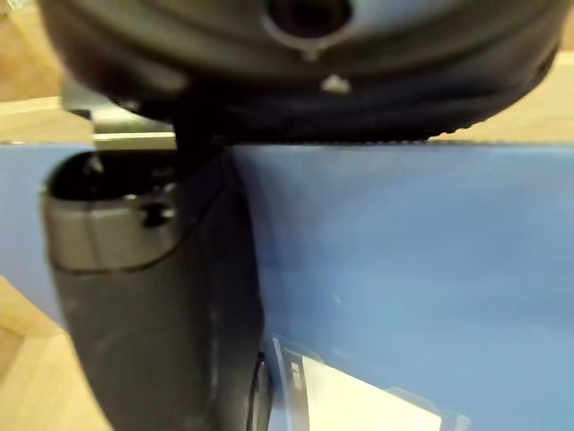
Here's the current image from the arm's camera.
the white label seen at (358, 404) or the spot at pixel (397, 285) nearer to camera
Should be the spot at pixel (397, 285).
In three-dimensional space, how far apart are the blue folder seen at (404, 242) and the spot at pixel (390, 402)? Round it.
Roughly 0.07 m.
how far away is the blue folder seen at (404, 242) from the camera in this shot
Round it.
It's about 0.07 m away.
What distance separates the spot at pixel (534, 309) from the camera? Round it.
It's 0.08 m away.
The spot at pixel (343, 375) is how far from the camera? Round it.
Maybe 0.11 m.
How far is the spot at pixel (467, 277) from where the picture was taken? Round it.
Close to 0.07 m.
How much distance separates the camera from the spot at pixel (390, 402)? Round it.
0.10 m from the camera.
